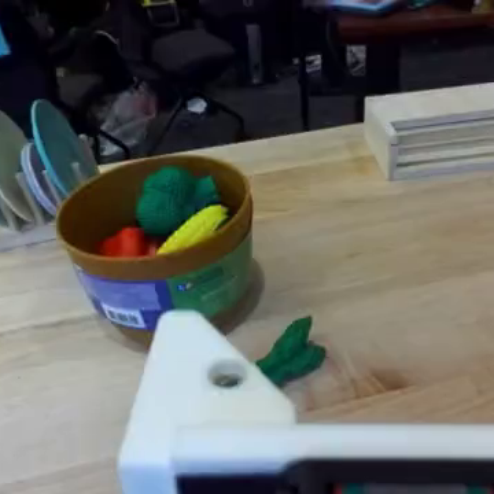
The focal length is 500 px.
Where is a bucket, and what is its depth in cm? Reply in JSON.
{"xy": [192, 279], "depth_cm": 33.2}
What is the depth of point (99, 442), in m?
0.324
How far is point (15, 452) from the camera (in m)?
0.323
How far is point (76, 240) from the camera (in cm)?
37.1
